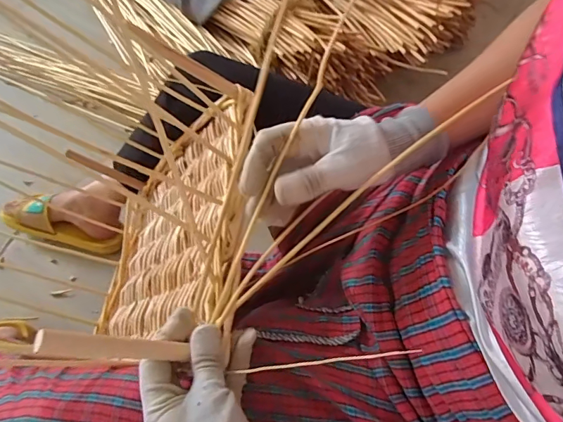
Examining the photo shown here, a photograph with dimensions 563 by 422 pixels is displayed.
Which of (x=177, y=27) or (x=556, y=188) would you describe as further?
(x=177, y=27)

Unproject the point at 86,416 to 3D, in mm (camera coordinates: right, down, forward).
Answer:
(-167, 177, 366)

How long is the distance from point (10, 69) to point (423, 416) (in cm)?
114.6

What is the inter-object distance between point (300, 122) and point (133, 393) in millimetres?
277

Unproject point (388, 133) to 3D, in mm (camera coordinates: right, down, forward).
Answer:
(91, -65, 355)

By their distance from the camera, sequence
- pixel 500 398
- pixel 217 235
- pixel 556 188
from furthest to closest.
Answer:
1. pixel 217 235
2. pixel 500 398
3. pixel 556 188

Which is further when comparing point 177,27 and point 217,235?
point 177,27

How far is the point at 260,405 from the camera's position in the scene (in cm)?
37.2

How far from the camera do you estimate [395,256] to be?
40.7cm

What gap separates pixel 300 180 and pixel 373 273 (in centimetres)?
12.8

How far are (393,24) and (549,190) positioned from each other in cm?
85.0

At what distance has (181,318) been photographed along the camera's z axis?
362 mm

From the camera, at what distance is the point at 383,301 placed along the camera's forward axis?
393 mm

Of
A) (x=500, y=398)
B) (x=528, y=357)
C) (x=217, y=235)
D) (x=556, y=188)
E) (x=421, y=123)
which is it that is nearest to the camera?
(x=556, y=188)

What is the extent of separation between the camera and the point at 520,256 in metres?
0.197

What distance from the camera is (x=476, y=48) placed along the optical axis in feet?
3.867

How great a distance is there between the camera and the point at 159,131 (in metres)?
0.606

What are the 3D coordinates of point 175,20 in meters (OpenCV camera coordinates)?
(-0.268, -0.482, 1.075)

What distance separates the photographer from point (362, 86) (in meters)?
0.932

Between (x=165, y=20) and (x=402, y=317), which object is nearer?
(x=402, y=317)

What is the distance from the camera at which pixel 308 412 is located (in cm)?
37.1

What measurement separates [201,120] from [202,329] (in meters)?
0.293

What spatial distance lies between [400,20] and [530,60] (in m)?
0.780
